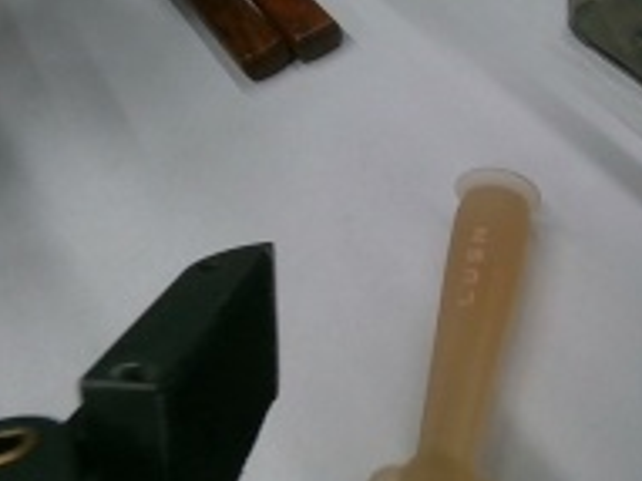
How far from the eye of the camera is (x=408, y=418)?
0.16 metres

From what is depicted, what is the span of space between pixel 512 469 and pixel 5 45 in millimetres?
232

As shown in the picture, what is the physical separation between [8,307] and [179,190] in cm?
5.4

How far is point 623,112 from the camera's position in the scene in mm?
193

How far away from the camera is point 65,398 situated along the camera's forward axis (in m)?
0.19

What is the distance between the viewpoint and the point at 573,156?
0.19 m

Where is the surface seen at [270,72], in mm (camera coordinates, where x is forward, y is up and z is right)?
(234, 53, -15)

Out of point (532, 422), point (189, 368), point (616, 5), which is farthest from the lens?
point (616, 5)

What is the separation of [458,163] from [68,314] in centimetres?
11.0

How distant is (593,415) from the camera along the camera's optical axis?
14.8cm

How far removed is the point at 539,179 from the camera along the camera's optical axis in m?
0.19

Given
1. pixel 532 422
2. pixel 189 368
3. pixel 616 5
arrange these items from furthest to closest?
pixel 616 5
pixel 532 422
pixel 189 368

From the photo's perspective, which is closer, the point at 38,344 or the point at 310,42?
the point at 38,344

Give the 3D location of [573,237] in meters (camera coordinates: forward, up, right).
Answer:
(0.174, 0.001, 0.063)

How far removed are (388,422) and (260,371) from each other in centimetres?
7.4

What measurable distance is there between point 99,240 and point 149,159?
1.16 inches

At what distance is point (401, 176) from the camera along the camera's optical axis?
200 mm

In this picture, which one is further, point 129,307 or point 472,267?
point 129,307

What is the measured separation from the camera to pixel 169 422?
68mm

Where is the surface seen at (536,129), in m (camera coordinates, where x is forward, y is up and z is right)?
(0.197, 0.031, 0.060)

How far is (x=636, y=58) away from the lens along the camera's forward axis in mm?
191

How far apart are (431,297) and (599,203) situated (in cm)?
5.0

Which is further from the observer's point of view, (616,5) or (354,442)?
(616,5)
